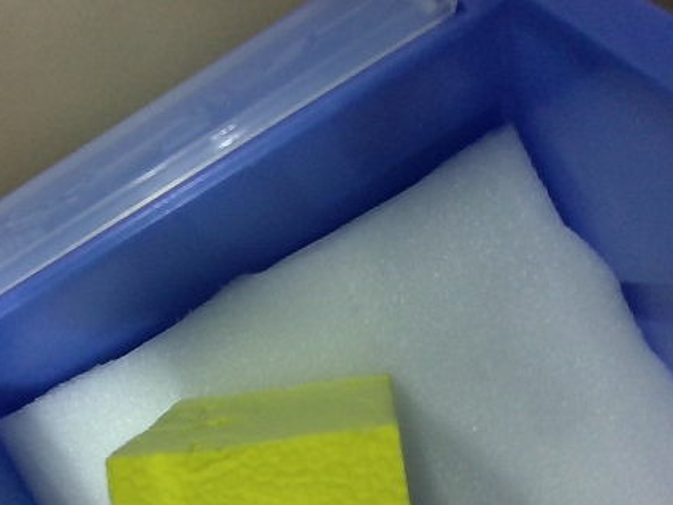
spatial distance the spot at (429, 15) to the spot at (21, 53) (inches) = 6
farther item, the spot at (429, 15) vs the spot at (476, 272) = spot at (476, 272)
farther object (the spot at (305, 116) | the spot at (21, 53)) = spot at (21, 53)
